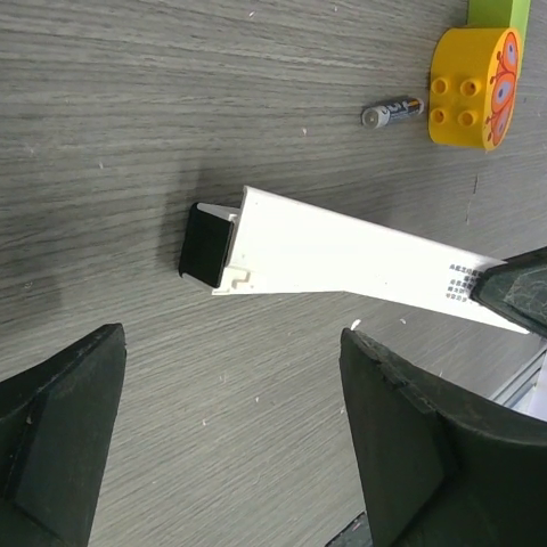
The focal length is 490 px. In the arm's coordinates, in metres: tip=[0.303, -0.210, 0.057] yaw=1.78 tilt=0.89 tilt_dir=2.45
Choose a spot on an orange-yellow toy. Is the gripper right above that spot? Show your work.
Orange-yellow toy: at (475, 63)
Where the gripper would land: (145, 293)
Error right in the picture ≈ 0.185 m
Error up in the picture ≈ 0.082 m
Picture right, in the arm's axes = (cos(yaw), sin(yaw)) = (cos(1.78), sin(1.78)) = (-0.208, 0.978)
Picture up, in the arm's axes = (-sin(yaw), cos(yaw)) = (-0.978, -0.208)
Move = error right · picture right + error up · picture up = 0.185 · (-0.208, 0.978) + 0.082 · (-0.978, -0.208) = (-0.119, 0.164) m
Target = tip + move = (0.303, -0.210) + (-0.119, 0.164) = (0.184, -0.046) m
Distance to move = √((-0.119)² + 0.164²) = 0.203 m
Lined up (within 0.02 m)? 0.203 ≥ 0.02, so no
